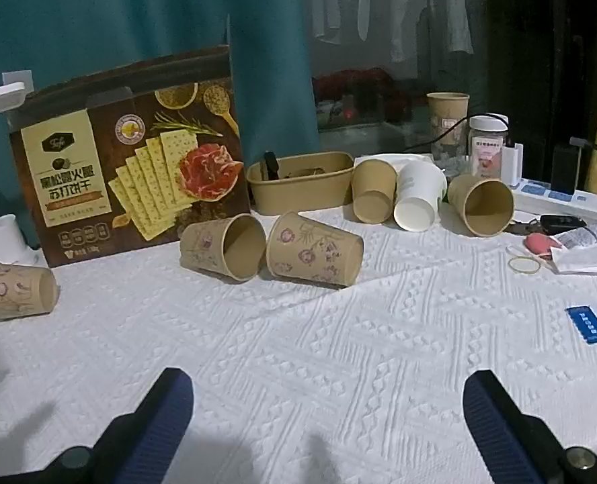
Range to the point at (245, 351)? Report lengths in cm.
Approximately 35.8 cm.

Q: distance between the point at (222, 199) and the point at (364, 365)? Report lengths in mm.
Approximately 340 mm.

